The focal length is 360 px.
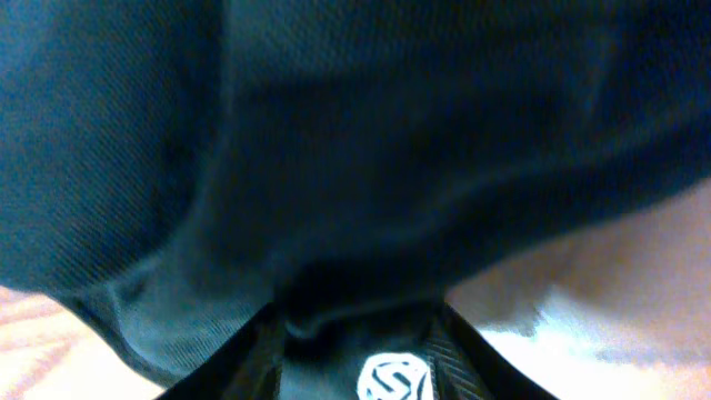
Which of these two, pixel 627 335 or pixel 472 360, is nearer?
pixel 472 360

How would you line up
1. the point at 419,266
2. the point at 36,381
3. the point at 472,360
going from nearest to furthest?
the point at 472,360, the point at 419,266, the point at 36,381

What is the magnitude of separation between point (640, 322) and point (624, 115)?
0.050 m

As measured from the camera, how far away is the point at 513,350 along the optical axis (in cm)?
9.4

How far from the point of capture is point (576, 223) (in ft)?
0.256

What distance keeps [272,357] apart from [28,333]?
0.131 meters

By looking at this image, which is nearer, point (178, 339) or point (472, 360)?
point (472, 360)

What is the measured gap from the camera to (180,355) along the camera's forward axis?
0.099 metres

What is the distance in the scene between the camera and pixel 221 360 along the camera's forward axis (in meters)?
0.065

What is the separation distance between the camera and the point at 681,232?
76 mm

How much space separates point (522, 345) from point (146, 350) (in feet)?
0.338

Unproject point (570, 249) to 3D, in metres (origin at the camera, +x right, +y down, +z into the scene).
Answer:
(0.051, 0.012, 0.083)

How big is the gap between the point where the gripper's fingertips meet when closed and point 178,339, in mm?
47

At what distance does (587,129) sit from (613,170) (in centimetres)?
1.1

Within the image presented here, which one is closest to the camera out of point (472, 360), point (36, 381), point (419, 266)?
point (472, 360)

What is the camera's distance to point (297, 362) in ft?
0.316

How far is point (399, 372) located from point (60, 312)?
13.2 cm

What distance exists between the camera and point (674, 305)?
81 millimetres

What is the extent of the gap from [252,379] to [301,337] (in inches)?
0.95

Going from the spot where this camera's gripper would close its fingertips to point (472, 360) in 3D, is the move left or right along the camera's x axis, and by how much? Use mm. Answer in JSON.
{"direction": "right", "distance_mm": 22}

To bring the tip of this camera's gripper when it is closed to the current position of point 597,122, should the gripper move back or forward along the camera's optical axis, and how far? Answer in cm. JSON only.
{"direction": "back", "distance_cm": 2.6}

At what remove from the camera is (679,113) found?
67mm

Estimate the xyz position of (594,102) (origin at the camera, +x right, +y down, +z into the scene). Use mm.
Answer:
(46, -18, 68)

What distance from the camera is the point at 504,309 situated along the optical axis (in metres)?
0.091

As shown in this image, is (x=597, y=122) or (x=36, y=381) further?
(x=36, y=381)

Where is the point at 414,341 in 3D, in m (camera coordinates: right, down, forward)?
(0.015, 0.035, 0.088)

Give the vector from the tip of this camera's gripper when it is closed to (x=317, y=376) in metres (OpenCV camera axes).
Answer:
(-0.009, 0.012, 0.001)
